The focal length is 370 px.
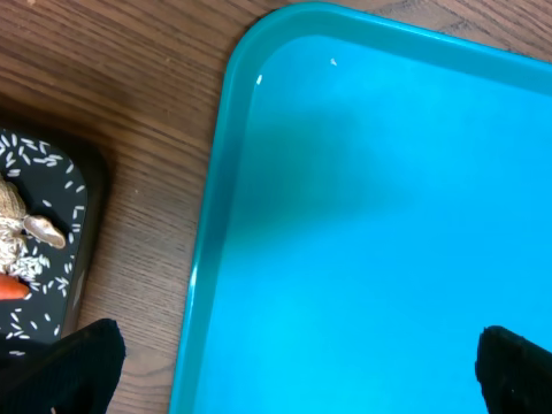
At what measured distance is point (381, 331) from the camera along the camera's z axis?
0.266m

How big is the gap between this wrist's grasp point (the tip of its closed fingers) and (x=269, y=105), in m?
0.151

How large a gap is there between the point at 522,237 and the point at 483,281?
0.039 metres

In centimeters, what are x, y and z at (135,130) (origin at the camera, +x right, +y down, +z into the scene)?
(-8.1, -4.4, 22.2)

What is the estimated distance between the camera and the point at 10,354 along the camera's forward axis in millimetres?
271

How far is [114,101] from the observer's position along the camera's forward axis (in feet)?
0.712

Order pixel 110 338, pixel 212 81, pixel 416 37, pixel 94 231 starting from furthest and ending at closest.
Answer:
pixel 94 231, pixel 212 81, pixel 416 37, pixel 110 338

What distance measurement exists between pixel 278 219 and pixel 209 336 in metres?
0.102

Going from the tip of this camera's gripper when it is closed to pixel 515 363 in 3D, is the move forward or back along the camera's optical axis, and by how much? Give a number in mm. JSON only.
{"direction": "back", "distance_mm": 19}

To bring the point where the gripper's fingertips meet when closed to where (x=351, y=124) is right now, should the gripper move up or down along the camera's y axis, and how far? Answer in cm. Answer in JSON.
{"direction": "up", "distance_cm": 8.2}

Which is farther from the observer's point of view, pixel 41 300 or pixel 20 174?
pixel 41 300

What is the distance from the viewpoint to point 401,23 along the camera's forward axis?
18.8 centimetres

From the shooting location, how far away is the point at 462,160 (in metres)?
0.223

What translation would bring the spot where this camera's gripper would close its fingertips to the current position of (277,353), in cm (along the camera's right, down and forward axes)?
(-0.4, 7.3, 17.8)

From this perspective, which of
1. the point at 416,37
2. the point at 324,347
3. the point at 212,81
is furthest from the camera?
the point at 324,347

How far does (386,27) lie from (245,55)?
0.244ft

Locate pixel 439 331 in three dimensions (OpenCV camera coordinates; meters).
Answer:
(0.121, 0.092, 0.266)

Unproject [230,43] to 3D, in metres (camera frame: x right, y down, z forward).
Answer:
(-0.024, -0.089, 0.206)

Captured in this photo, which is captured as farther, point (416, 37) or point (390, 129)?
point (390, 129)

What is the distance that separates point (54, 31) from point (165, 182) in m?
0.097

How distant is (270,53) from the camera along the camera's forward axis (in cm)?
20.3

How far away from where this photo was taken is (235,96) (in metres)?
0.201

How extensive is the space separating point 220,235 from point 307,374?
5.13 inches

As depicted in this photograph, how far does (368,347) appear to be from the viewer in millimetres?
271

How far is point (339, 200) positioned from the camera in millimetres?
233

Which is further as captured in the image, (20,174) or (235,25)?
(20,174)

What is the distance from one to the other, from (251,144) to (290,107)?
0.103 feet
